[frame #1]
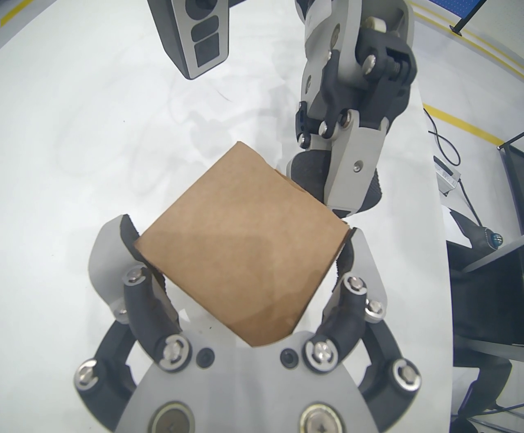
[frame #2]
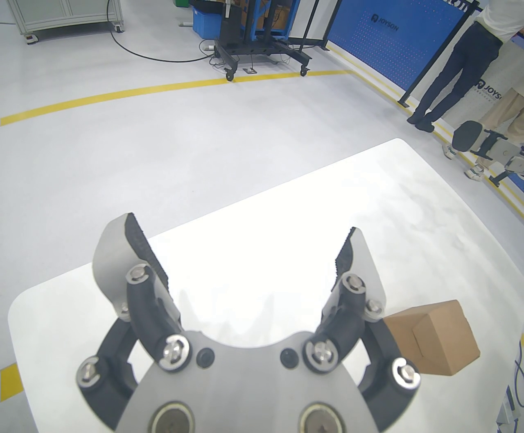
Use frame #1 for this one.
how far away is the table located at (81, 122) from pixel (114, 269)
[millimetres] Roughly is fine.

approx 196mm

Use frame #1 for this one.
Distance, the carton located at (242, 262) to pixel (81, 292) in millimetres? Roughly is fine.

Estimated: 138mm.

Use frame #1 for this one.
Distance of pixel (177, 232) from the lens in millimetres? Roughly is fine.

93mm.

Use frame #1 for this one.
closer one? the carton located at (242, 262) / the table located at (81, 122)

The carton.

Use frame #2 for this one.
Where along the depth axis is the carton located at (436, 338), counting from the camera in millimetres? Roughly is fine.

Somewhere near 238mm.

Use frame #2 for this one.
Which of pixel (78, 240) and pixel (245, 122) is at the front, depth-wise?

It's pixel (78, 240).

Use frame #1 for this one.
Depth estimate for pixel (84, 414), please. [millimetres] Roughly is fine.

About 116mm from the camera.

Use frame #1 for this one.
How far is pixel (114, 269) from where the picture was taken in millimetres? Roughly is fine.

Its depth is about 77mm.

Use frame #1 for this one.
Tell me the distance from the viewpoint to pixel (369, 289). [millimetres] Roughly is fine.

Somewhere near 86mm.

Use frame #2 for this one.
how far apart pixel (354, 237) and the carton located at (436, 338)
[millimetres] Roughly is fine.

About 274mm, straight-line.

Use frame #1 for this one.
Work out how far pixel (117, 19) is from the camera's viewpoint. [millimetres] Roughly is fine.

It's 240mm away.

